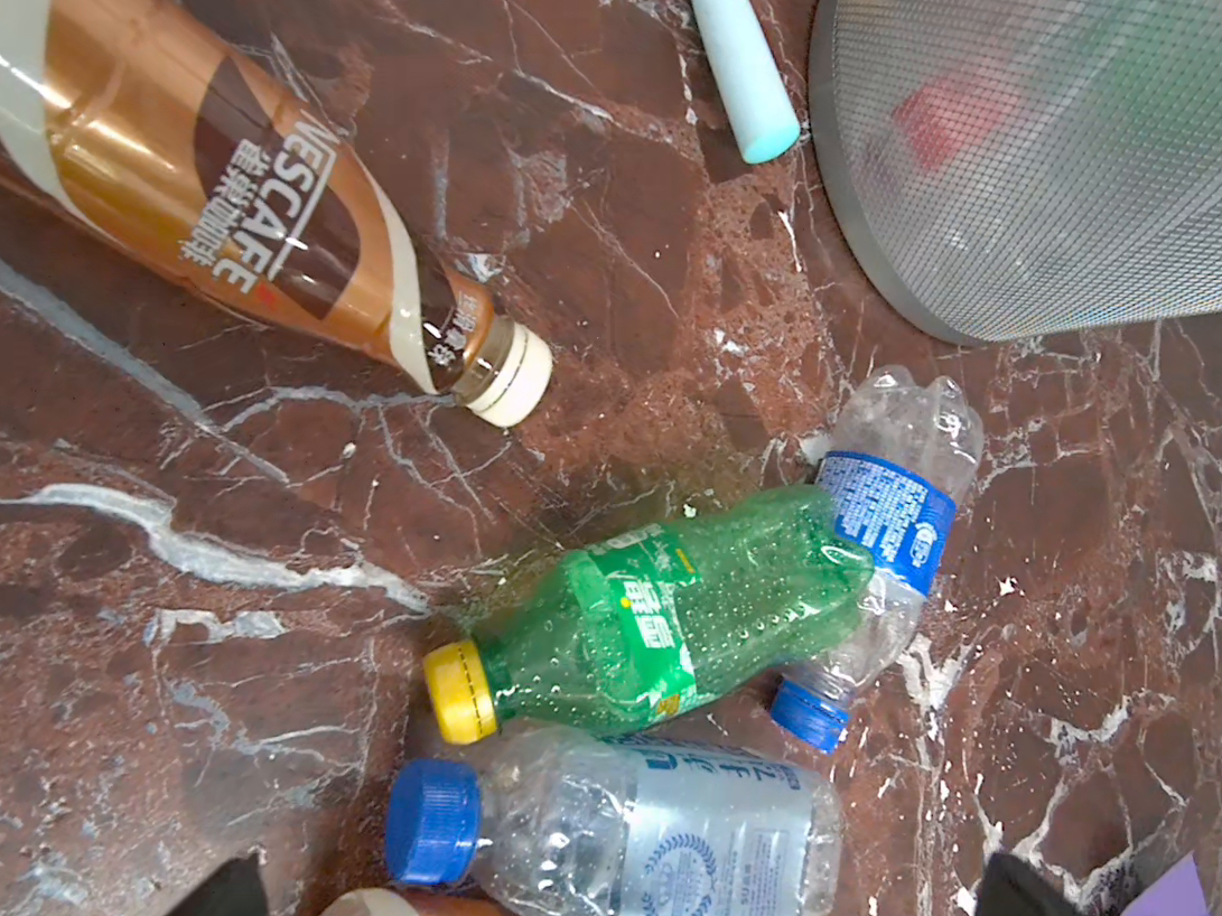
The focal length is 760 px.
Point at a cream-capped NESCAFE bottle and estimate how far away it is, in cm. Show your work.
Location: (177, 143)
Edge pixels: (175, 281), (308, 108)
Apparent span = √((308 − 175)² + (281 − 108)²) = 218 px
True span ≈ 5.4 cm
Distance = focal length × true span ÷ apparent span = 760 × 5.4 ÷ 218 = 18.8 cm
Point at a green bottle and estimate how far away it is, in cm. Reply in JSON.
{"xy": [655, 608], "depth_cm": 24.3}
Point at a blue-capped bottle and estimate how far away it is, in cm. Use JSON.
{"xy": [642, 853], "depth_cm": 23.5}
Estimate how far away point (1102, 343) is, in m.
0.484
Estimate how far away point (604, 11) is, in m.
0.308
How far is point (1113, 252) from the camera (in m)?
0.300
